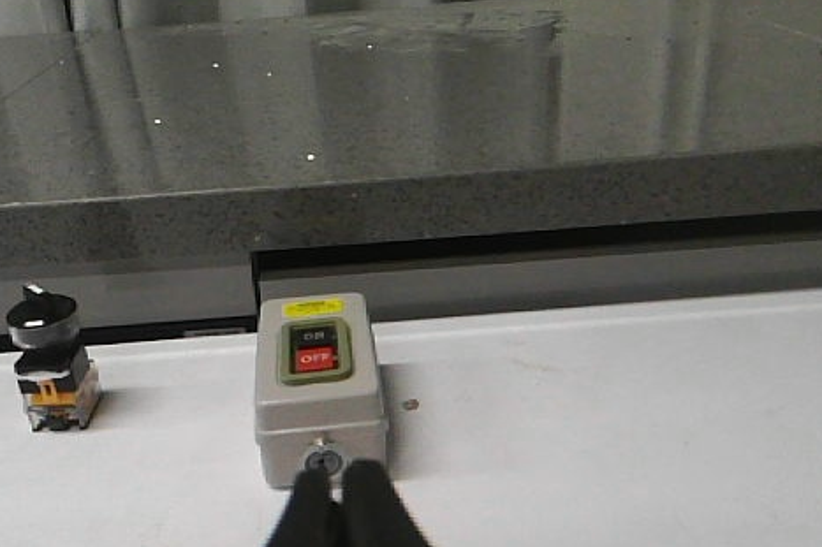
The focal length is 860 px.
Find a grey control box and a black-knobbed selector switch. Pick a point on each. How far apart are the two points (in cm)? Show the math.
Grey control box: pixel (319, 401), depth ≈ 37.5 cm
Black-knobbed selector switch: pixel (50, 359), depth ≈ 43.2 cm
Offset in the image plane ≈ 13.5 cm
Depth offset = 43.2 - 37.5 = 5.7 cm
Straight-line distance = sqrt(offset in the image plane^2 + depth offset^2) = sqrt(13.5^2 + 5.7^2) = 14.7 cm
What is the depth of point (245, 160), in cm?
53.5
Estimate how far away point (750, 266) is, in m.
0.530
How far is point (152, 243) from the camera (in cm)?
49.7
